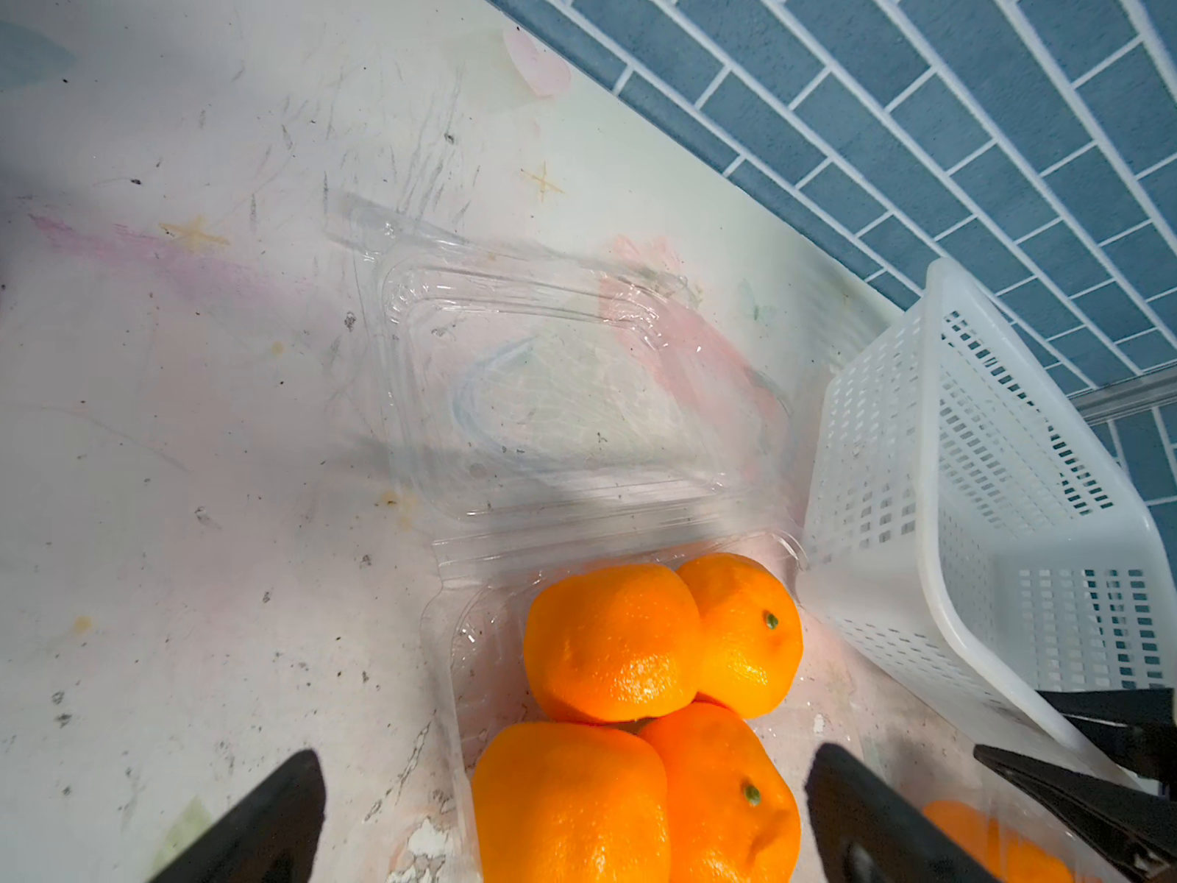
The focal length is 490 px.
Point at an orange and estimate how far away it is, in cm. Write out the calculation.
Pixel: (570, 783)
Endpoints: (474, 802), (665, 802)
Span in the image = 665 − 474 = 191 px
True span ≈ 6.5 cm
Distance = focal length × true span ÷ span in the image = 490 × 6.5 ÷ 191 = 16.7 cm
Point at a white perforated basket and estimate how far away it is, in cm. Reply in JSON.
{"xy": [991, 575], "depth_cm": 48.6}
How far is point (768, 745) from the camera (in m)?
0.292
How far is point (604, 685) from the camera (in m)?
0.183
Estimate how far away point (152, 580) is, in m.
0.174
